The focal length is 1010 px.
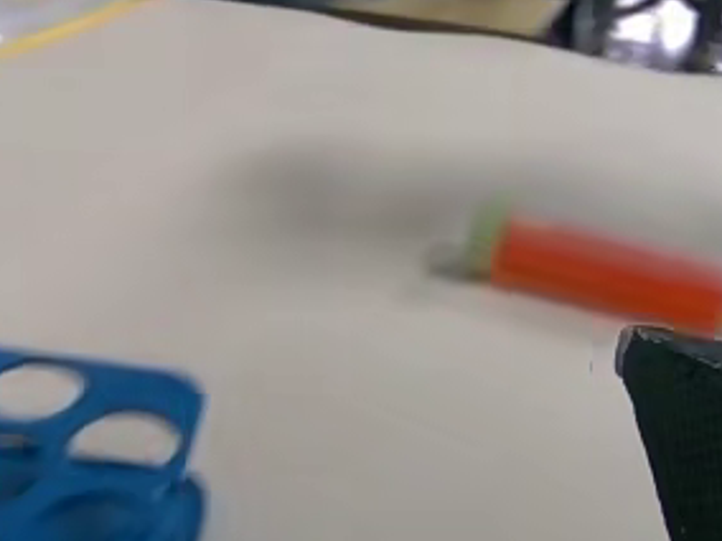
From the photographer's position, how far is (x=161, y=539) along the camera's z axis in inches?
8.95

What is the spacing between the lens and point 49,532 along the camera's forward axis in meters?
0.22

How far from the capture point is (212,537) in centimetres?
28.7

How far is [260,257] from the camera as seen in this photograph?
431mm

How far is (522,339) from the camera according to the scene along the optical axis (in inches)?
15.67

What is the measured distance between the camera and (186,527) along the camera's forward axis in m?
0.28

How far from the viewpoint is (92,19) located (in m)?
0.74
